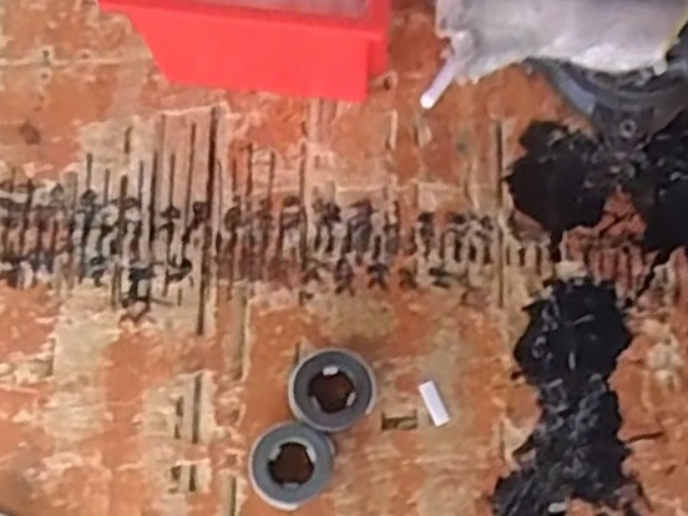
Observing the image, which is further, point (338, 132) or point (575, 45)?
point (338, 132)

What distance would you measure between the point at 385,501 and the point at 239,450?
90mm

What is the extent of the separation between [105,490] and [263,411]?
0.100 meters

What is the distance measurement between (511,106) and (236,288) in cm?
21.5

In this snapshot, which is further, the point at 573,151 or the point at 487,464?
the point at 573,151

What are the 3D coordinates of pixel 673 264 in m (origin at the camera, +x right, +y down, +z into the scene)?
(0.210, 0.004, 0.555)

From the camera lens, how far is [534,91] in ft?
1.918

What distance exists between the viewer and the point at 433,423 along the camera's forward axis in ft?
1.722

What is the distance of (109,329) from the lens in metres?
0.542

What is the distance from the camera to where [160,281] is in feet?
1.802

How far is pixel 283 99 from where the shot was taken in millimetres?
578

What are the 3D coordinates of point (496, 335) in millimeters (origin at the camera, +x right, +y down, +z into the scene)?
(94, 48, 540)

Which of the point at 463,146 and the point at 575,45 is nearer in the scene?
the point at 575,45

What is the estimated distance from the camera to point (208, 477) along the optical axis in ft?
1.705

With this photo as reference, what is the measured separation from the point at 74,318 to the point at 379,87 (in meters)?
0.241

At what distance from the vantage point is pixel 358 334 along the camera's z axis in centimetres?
53.9

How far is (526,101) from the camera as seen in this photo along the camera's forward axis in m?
0.582

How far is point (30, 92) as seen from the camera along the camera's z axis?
1.911 ft

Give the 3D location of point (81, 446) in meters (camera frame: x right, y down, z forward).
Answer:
(-0.153, 0.110, 0.524)

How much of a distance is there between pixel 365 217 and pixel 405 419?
0.420 feet

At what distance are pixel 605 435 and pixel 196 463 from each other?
0.243 metres
